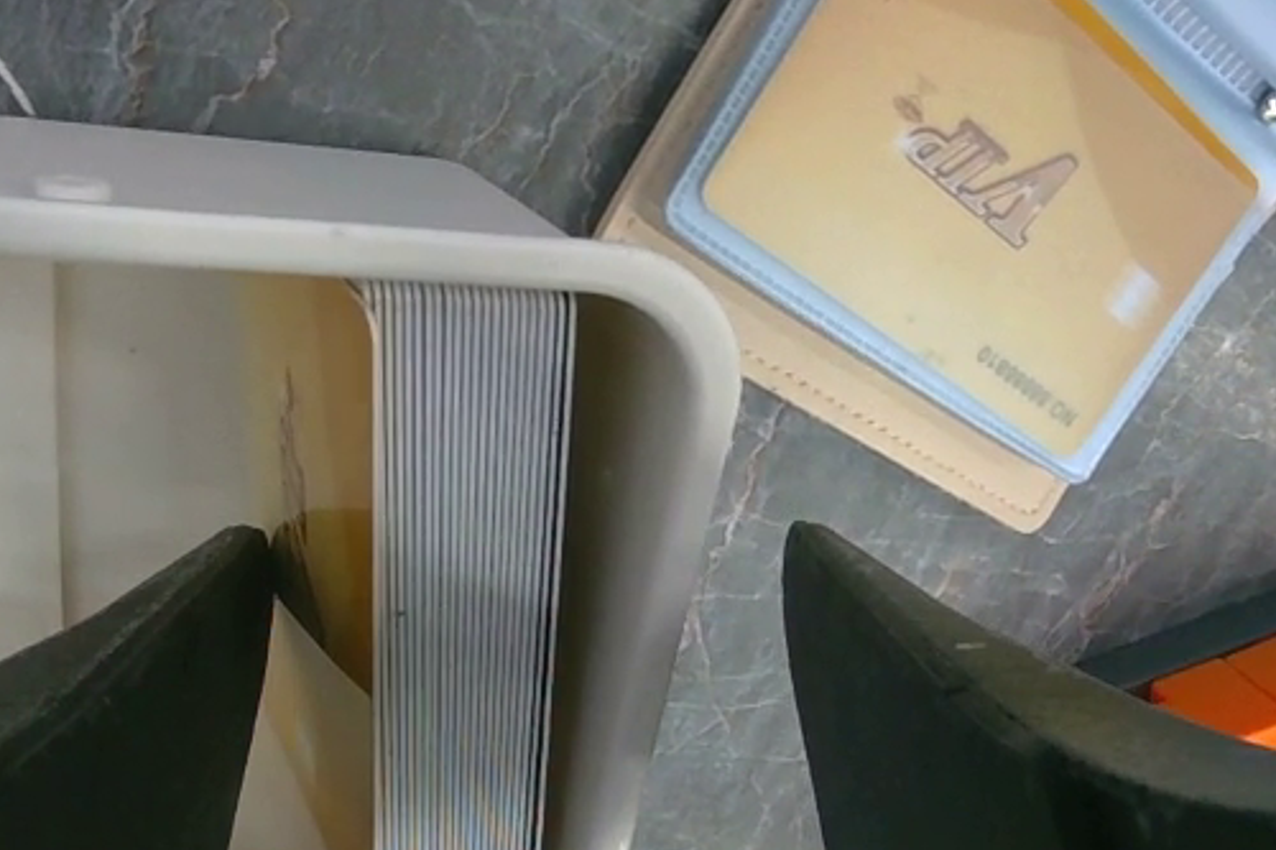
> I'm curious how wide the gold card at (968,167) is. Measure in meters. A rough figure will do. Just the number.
0.05
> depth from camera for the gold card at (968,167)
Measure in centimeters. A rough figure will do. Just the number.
16
